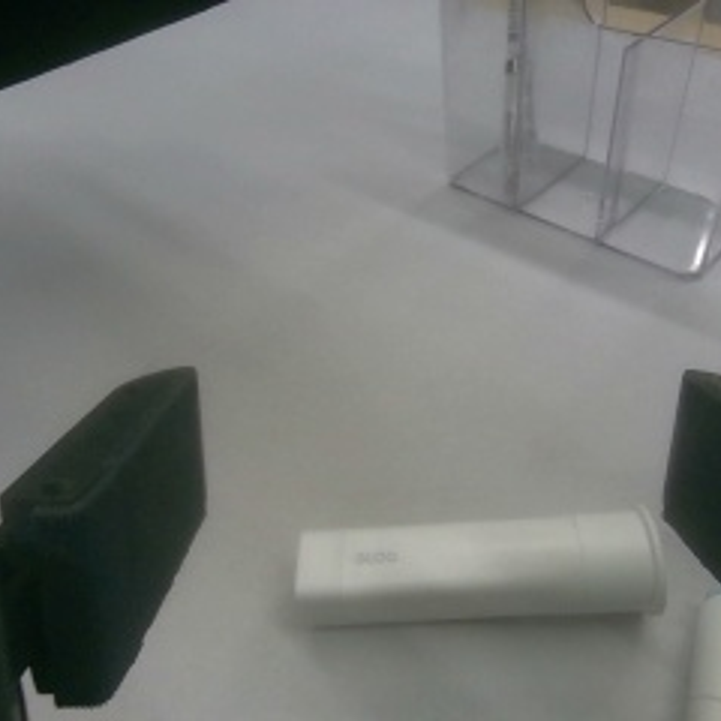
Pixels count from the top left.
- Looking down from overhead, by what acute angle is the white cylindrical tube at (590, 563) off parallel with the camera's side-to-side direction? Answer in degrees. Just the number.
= 1
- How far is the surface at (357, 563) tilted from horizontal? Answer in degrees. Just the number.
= 3
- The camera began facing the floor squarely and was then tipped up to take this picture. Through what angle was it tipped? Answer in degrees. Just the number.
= 45
